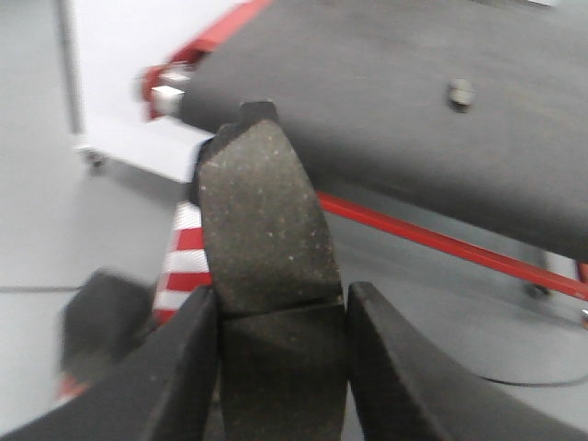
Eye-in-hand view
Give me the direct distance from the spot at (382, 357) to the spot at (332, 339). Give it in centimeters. ~3.1 cm.
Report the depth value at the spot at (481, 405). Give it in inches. ~2.7 in.
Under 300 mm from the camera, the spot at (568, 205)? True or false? False.
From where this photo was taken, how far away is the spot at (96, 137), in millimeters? ~1623 mm.
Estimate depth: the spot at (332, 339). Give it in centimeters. ~11.7 cm.
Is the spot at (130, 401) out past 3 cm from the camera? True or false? True.
